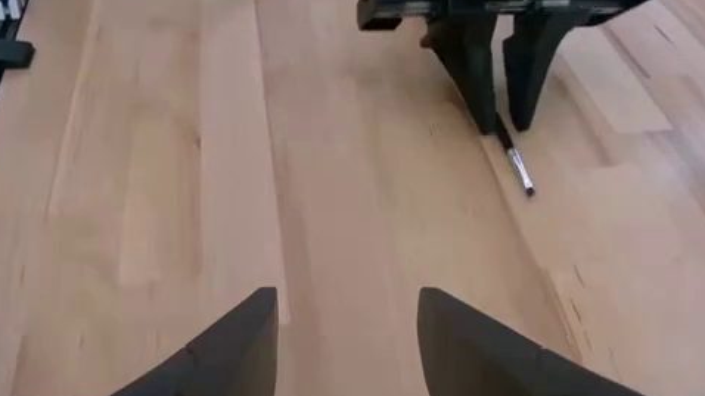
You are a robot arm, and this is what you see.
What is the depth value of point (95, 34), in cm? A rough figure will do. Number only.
38
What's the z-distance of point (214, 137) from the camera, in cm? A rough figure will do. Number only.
32
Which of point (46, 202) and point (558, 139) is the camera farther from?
point (558, 139)
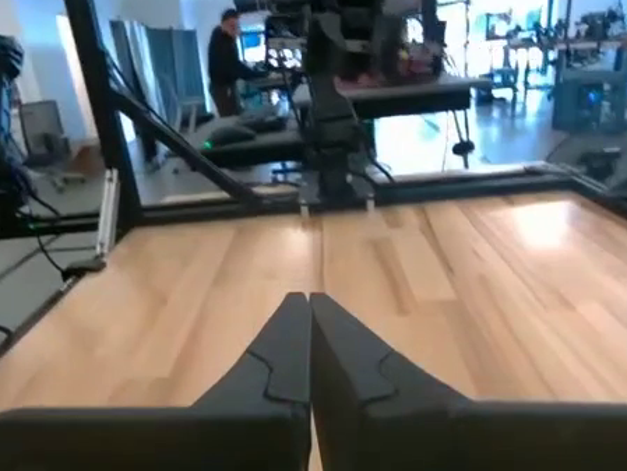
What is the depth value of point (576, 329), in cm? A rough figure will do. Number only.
41
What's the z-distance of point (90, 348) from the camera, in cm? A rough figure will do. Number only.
44
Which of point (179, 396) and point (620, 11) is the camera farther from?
point (620, 11)
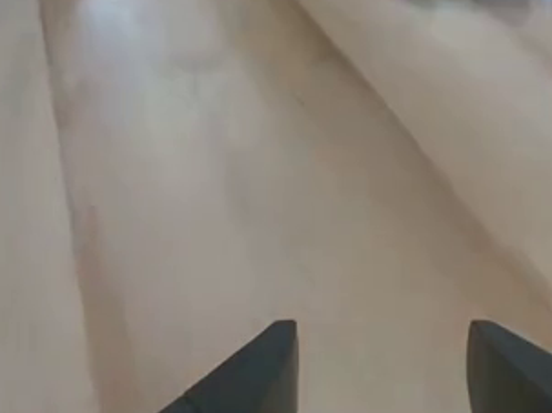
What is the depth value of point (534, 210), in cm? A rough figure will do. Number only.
20
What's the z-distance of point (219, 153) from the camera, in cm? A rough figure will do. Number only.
25
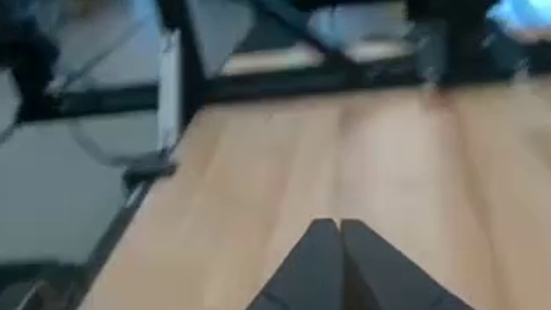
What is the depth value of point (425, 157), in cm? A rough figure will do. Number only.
57
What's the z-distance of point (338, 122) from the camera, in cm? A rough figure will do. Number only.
67
